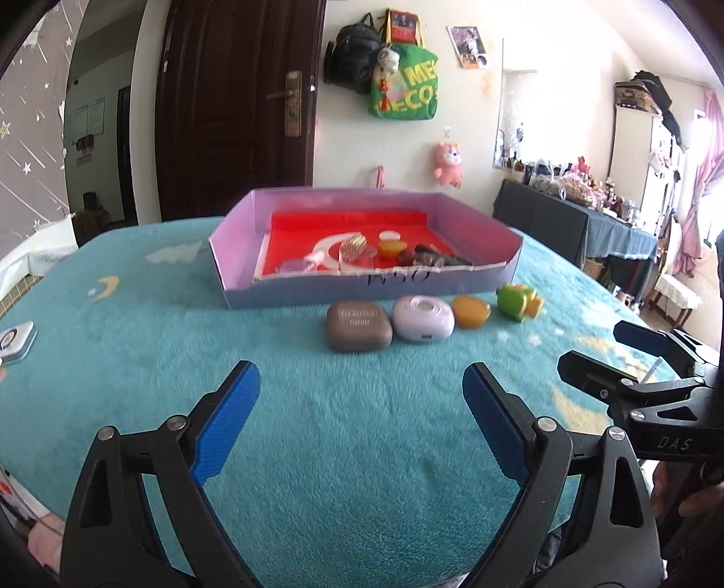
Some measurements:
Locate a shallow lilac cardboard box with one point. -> (290, 290)
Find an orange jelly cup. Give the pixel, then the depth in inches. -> (390, 248), 13.5 inches
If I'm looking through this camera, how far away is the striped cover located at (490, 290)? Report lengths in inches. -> not in view
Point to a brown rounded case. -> (359, 326)
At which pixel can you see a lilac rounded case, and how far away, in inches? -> (423, 319), 8.2 inches
